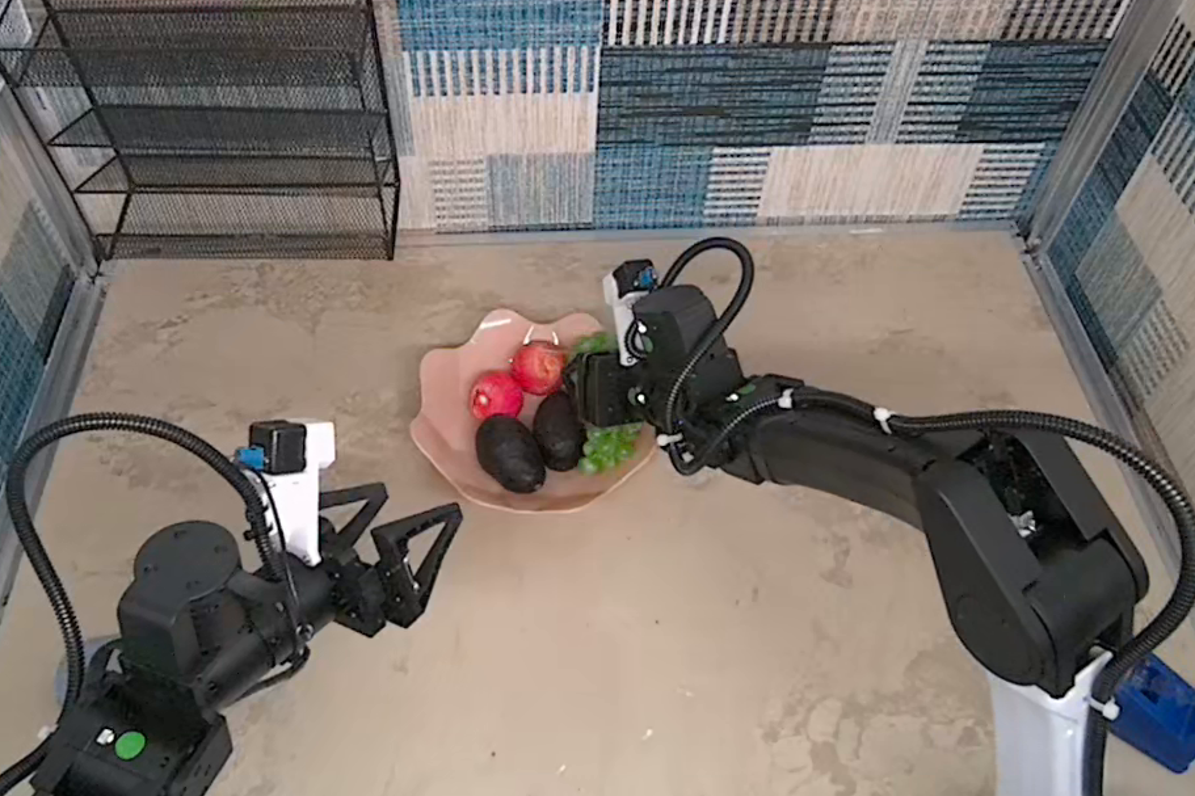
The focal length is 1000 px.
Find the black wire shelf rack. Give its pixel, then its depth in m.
(179, 112), 1.124 m
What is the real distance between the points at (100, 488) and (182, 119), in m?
0.42
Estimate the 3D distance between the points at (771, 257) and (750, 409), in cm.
52.7
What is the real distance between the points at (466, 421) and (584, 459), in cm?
12.8
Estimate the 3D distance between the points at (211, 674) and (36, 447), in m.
0.17
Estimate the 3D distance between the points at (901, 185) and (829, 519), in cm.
47.1
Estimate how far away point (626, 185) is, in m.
1.23
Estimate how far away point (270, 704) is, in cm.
88.1
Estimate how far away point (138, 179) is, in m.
1.16
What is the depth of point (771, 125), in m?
1.16
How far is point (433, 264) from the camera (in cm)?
122.0
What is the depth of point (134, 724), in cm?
55.5
